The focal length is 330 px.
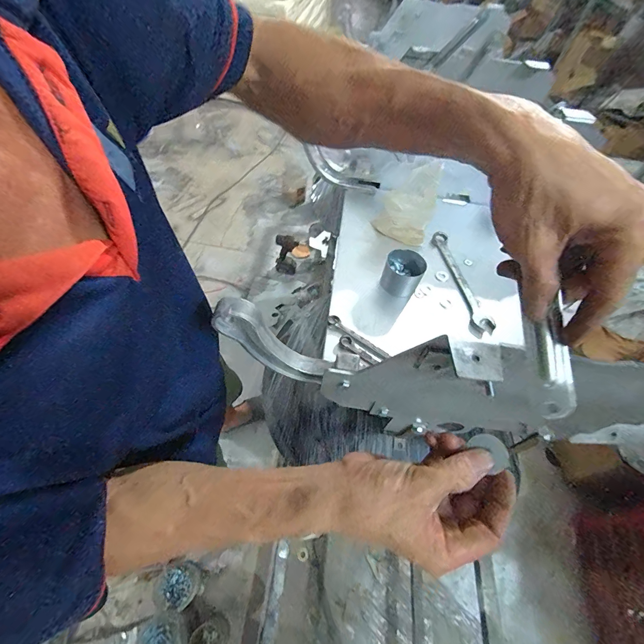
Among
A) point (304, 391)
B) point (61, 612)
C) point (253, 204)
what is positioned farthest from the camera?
point (253, 204)

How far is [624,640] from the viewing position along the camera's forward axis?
1082 millimetres

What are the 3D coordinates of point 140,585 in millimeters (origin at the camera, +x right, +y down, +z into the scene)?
(-573, 832, 1045)

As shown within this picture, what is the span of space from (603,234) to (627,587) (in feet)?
5.12

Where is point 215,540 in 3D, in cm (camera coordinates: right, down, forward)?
(-8.3, 17.2, 26.0)

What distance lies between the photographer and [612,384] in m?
0.33

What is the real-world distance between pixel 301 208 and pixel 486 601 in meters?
2.19

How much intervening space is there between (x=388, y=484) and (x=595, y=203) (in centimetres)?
21.2

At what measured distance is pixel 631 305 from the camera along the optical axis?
51.59 inches

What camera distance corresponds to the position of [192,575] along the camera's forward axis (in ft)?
3.58

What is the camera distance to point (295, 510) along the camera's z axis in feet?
0.82

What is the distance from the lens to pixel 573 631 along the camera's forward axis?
1.16 metres

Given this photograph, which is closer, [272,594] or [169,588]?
[272,594]

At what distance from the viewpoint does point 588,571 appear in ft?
3.92

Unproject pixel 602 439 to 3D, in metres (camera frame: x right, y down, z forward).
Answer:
(0.413, 0.172, 0.488)

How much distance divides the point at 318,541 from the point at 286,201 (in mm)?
2064

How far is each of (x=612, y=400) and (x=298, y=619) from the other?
1201mm

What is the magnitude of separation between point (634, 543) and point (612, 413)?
1.18 metres

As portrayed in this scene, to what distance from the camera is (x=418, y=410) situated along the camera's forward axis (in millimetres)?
453

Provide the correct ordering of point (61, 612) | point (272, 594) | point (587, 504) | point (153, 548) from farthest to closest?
point (587, 504), point (272, 594), point (153, 548), point (61, 612)

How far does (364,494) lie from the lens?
0.23m

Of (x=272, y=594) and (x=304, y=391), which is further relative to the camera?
(x=304, y=391)

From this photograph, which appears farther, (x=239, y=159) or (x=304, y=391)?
(x=239, y=159)
